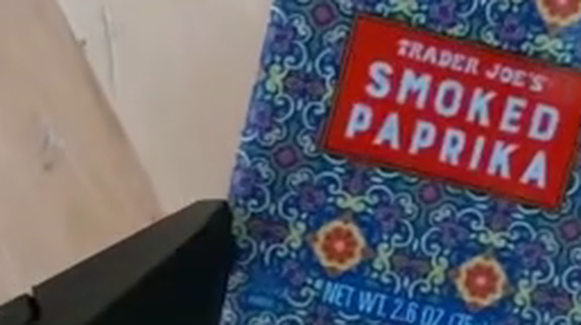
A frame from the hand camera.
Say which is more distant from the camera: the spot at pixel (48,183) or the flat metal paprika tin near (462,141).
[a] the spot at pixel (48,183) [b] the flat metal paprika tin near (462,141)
[a]
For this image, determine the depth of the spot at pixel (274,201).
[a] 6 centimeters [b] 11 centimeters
[b]
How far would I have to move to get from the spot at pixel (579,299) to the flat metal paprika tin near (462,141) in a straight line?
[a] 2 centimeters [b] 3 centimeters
[b]
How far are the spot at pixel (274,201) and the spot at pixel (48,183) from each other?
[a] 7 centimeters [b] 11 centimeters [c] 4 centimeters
[a]
